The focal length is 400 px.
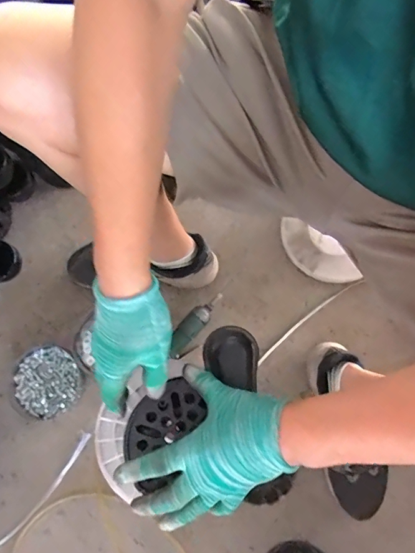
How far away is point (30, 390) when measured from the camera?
0.758m

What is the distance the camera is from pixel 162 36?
0.306 metres

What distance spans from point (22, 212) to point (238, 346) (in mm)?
572

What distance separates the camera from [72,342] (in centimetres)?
78.7

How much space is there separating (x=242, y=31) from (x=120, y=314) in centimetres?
31.7

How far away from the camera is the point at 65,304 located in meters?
0.808

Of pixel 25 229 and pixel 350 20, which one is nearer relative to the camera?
pixel 350 20

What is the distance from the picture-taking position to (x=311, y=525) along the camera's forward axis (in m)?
0.696

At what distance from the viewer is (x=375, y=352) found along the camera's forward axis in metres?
0.774

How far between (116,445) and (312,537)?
0.405 metres

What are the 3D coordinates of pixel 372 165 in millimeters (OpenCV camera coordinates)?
(143, -96, 348)

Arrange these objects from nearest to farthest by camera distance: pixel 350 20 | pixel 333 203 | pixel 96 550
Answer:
pixel 350 20
pixel 333 203
pixel 96 550

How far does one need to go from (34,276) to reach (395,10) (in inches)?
29.61

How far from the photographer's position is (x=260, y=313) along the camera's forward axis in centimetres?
79.6

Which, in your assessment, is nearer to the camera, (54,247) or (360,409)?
(360,409)

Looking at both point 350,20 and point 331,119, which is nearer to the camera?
point 350,20

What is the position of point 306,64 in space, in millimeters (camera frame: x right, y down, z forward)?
(85, -182, 345)

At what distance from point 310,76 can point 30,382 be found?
27.71 inches

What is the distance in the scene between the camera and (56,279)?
0.819 meters

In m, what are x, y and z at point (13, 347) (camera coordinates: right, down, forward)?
(-0.379, 0.139, 0.780)

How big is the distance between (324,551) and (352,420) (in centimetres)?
49.2

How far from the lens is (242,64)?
0.420m

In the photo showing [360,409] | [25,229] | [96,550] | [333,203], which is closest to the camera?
[360,409]
